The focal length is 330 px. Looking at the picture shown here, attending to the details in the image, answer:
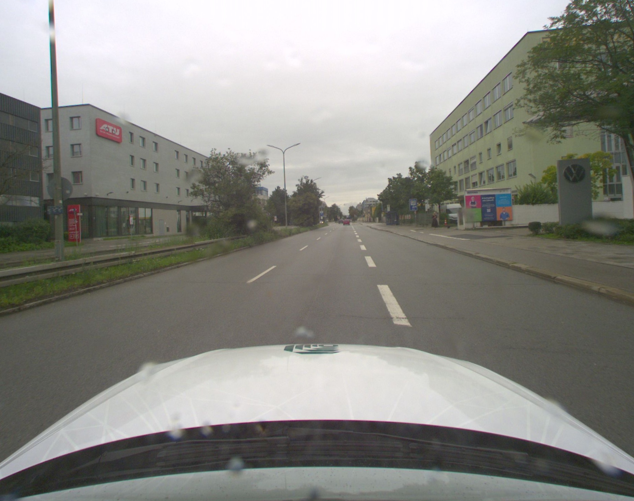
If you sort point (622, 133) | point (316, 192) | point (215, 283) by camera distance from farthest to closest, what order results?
point (316, 192)
point (622, 133)
point (215, 283)

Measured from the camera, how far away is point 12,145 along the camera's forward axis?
85.0ft

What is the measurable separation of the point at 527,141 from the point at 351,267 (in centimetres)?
3347

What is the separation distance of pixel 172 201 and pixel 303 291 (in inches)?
2072

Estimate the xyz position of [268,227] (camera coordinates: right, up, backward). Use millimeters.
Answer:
(-3823, 1799, -25709)

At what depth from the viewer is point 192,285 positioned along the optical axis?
8.07m

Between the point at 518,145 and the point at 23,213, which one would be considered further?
the point at 518,145

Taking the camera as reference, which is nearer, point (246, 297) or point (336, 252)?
point (246, 297)

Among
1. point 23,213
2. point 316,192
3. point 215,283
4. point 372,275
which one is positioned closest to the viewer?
point 215,283

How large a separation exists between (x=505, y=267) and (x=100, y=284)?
1091 centimetres

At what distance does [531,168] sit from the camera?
111ft

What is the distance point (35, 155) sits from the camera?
91.7 feet

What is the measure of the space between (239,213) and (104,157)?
99.7 ft

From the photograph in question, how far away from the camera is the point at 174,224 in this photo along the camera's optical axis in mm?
54247

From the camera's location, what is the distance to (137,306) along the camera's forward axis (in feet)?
19.4

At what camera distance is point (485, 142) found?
44182mm

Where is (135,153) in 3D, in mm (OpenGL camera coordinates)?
(-25035, 13265, -43860)

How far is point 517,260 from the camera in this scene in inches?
423

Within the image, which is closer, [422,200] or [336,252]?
[336,252]

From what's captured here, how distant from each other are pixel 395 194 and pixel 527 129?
4934cm

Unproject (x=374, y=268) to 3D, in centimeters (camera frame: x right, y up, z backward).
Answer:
(174, -52, -1019)

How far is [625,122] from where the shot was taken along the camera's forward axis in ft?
41.7

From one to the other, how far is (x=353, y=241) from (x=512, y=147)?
2711 cm
